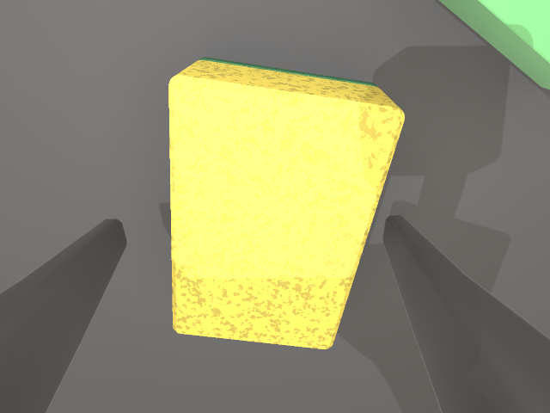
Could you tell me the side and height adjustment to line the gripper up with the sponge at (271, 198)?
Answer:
Right 7 mm / up 19 mm.
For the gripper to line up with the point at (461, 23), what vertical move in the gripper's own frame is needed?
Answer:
Up 67 mm.
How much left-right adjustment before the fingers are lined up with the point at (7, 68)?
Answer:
Left 92 mm.
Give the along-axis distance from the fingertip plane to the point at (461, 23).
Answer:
Approximately 27 mm.
